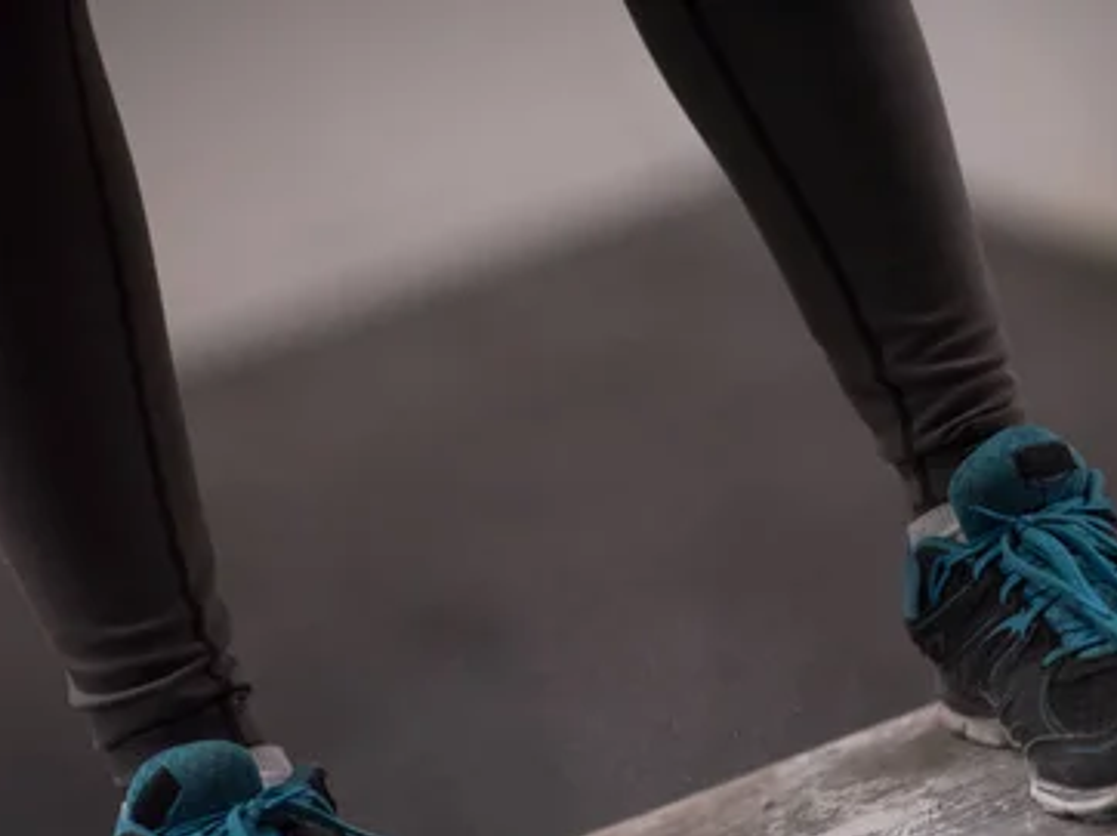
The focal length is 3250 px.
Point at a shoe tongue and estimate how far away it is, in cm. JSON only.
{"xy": [1016, 476], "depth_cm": 132.5}
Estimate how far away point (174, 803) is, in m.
1.270
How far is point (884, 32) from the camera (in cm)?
132.9
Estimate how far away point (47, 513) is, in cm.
127.1
